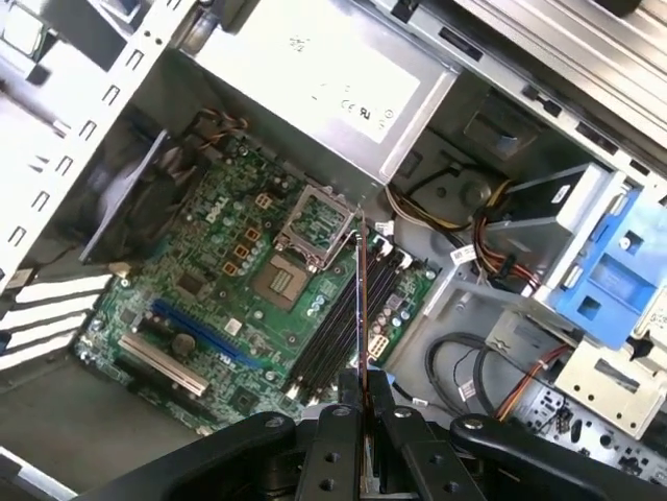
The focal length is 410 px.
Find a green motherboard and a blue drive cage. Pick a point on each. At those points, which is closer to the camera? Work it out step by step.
Green motherboard: pixel (219, 270), depth ≈ 37.2 cm
Blue drive cage: pixel (621, 261), depth ≈ 22.5 cm
Compare the depths: 22.5 < 37.2
Closer: blue drive cage
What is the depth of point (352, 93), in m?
0.231
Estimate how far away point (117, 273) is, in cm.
34.6
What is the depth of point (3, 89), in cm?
36.8
